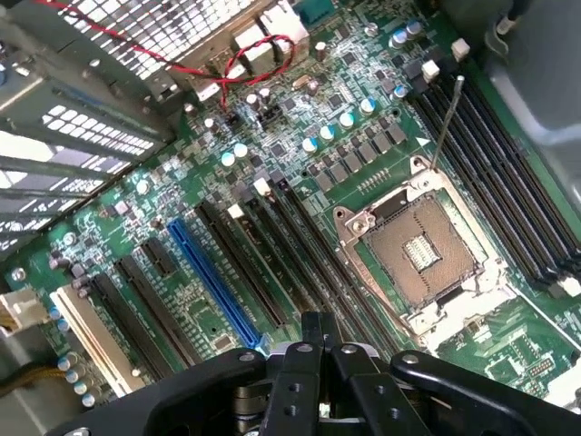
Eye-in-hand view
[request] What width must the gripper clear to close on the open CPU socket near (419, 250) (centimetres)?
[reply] The open CPU socket near (419, 250): about 7.9 centimetres.
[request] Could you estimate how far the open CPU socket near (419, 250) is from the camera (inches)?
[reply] Roughly 8.6 inches from the viewpoint.
